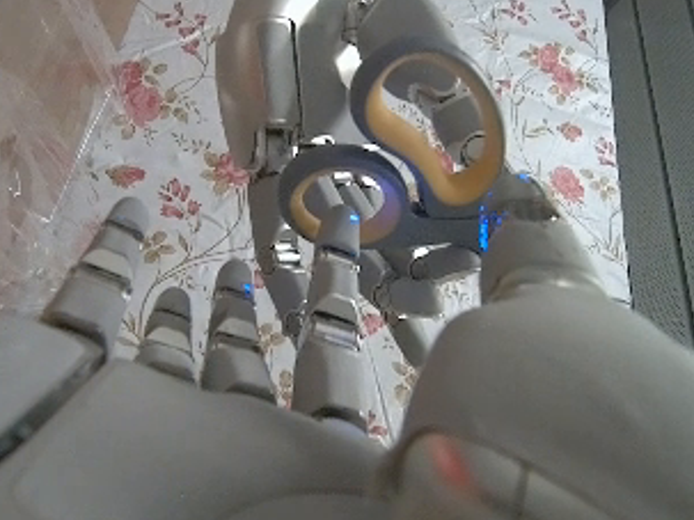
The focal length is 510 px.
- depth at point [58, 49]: 52.0cm
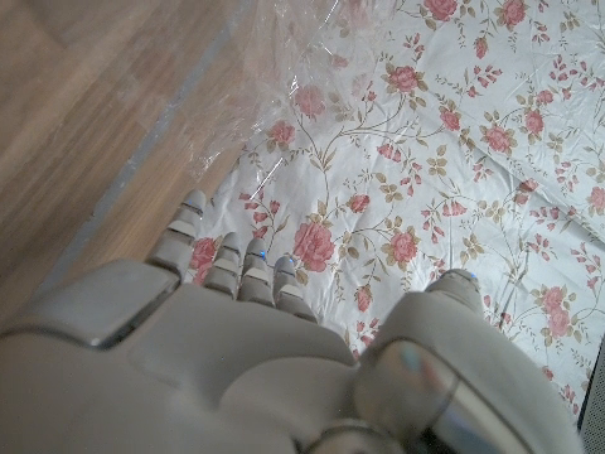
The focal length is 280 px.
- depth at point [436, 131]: 62.6cm
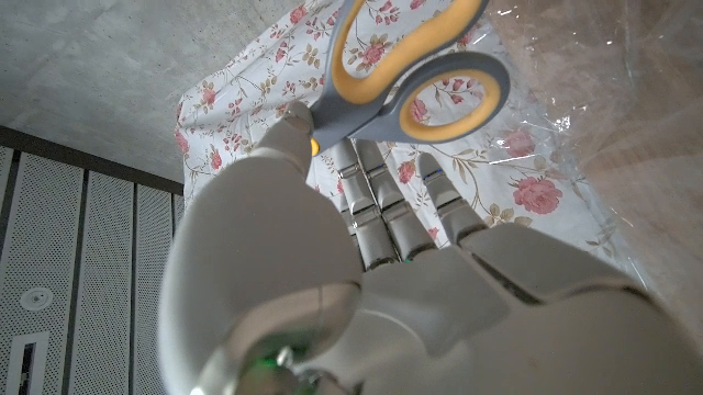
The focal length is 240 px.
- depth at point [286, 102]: 67.7cm
